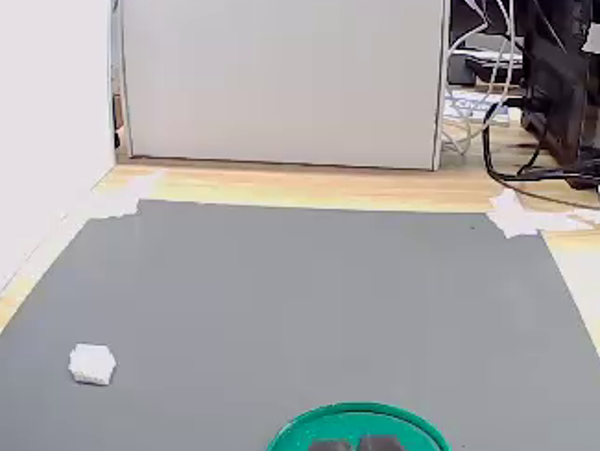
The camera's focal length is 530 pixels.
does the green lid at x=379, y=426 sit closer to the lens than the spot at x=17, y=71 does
yes
